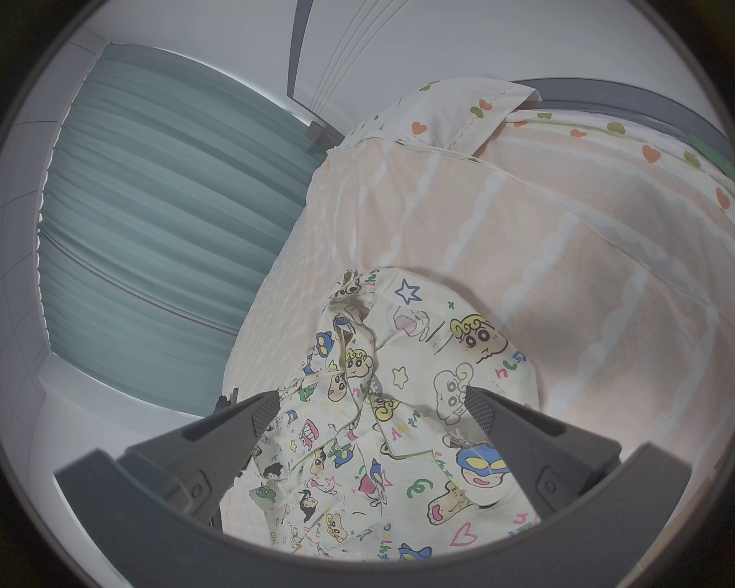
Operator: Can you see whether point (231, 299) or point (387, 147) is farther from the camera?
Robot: point (231, 299)
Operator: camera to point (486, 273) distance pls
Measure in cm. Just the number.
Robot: 16.2
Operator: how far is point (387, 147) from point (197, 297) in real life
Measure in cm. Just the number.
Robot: 176.7
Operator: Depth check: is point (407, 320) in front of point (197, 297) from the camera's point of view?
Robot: yep
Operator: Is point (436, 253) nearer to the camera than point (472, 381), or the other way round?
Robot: point (472, 381)
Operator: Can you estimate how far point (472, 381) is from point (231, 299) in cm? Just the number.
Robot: 177.4
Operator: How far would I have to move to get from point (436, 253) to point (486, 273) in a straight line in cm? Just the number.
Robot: 5.9
